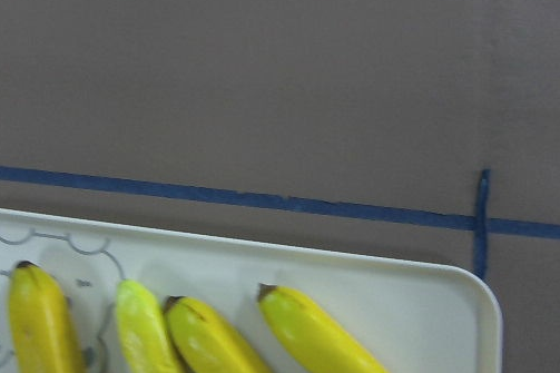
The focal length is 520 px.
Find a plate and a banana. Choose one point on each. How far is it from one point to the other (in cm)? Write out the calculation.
Plate: pixel (428, 317), depth: about 34.7 cm
Banana: pixel (318, 343), depth: about 31.9 cm
Gap across the image: about 7.9 cm
Depth gap = 34.7 - 31.9 = 2.8 cm
Total distance = sqrt(gap across the image^2 + depth gap^2) = sqrt(7.9^2 + 2.8^2) = 8.4 cm
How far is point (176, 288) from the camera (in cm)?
35.9
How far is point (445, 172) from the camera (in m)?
0.362
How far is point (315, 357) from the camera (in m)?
0.320
